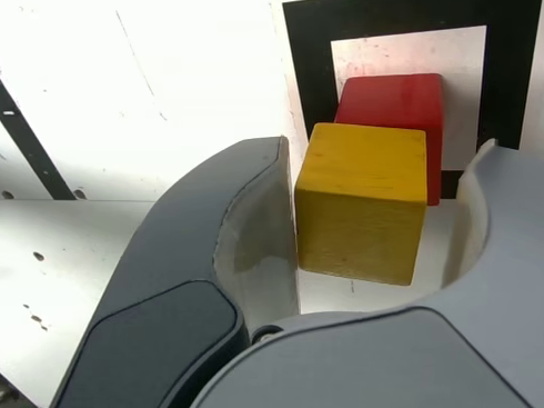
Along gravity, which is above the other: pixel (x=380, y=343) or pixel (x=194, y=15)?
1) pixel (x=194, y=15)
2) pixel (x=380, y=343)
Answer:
2
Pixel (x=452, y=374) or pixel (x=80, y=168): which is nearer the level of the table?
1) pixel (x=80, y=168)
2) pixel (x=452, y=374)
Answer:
1
